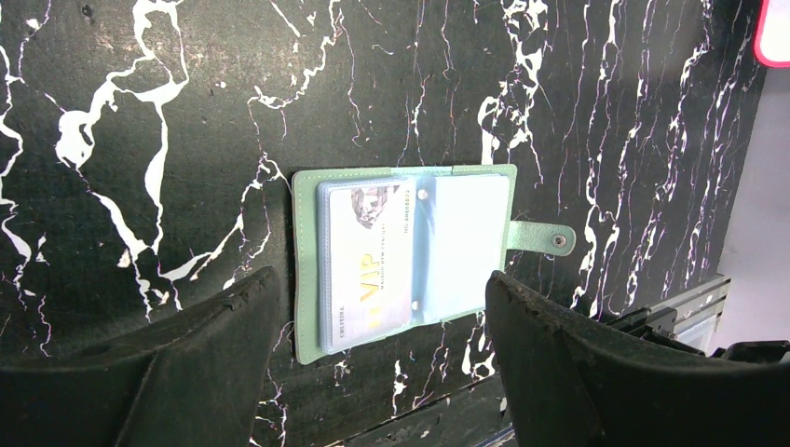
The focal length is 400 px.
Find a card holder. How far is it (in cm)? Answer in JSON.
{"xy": [390, 278], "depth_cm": 23.2}
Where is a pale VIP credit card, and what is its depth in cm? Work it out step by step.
Location: (371, 209)
Opposite edges: (371, 183), (374, 337)
Apparent span = sqrt((374 - 371)**2 + (337 - 183)**2) = 154 px
Real span ~ 8.9 cm
Depth = focal length * real span / apparent span = 400 * 8.9 / 154 = 23.1 cm
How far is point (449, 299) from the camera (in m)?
0.264
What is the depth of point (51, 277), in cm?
15.2
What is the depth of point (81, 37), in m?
0.141
